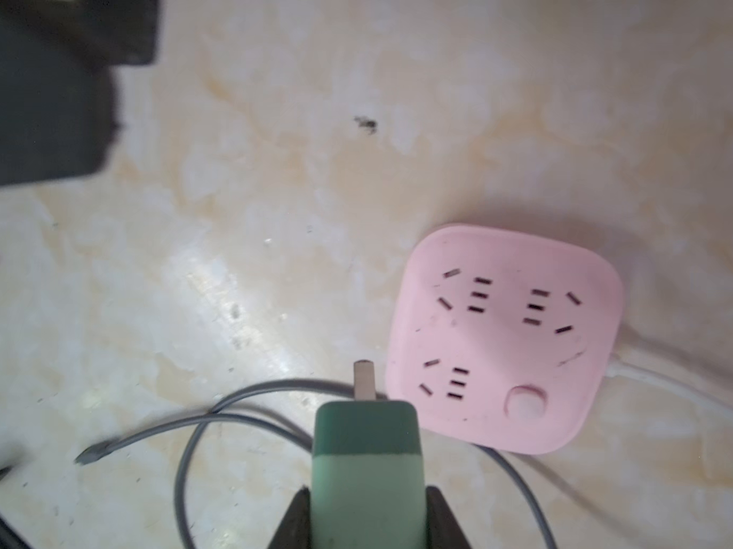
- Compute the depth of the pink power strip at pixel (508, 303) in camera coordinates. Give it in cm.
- about 16 centimetres
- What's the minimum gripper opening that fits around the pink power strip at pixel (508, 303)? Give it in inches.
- about 4 inches
